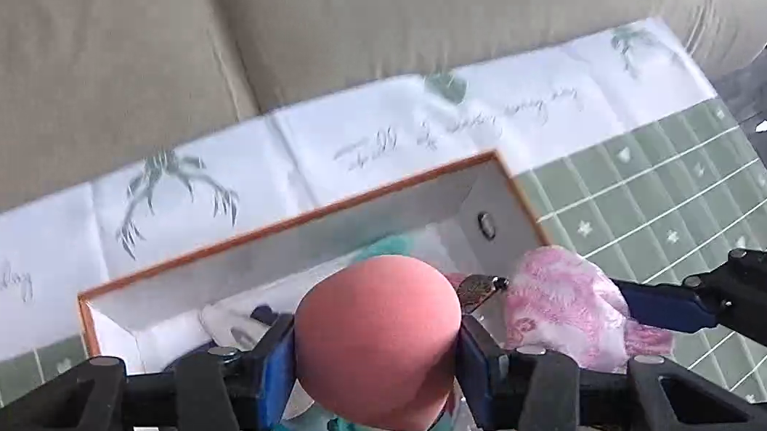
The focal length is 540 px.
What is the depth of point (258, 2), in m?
0.53
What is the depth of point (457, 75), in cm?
53.5
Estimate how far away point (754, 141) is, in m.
1.10
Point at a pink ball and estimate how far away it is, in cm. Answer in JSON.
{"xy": [377, 329], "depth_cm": 11.3}
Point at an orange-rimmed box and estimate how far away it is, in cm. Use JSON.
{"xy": [461, 215], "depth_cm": 43.6}
